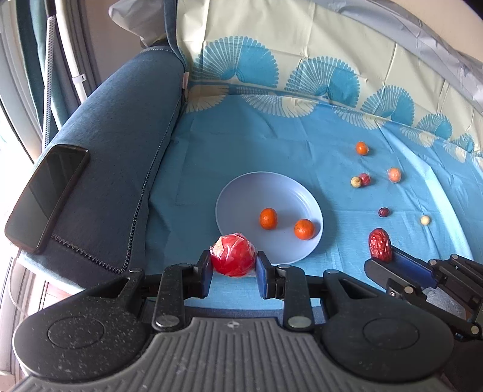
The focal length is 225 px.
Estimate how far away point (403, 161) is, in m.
0.560
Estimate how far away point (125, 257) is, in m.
0.290
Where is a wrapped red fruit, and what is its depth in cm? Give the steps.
Position in the image: (232, 254)
Endpoints: (230, 234), (236, 277)
Span in the image = √((236 − 230)² + (277 − 234)²) = 43 px
Actual span ≈ 2.8 cm
Depth = focal length × actual span ÷ span in the image = 225 × 2.8 ÷ 43 = 14.7 cm
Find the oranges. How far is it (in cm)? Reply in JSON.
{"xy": [267, 219], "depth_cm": 38.1}
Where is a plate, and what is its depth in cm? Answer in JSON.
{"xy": [242, 192], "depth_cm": 43.2}
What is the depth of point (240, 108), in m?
0.626
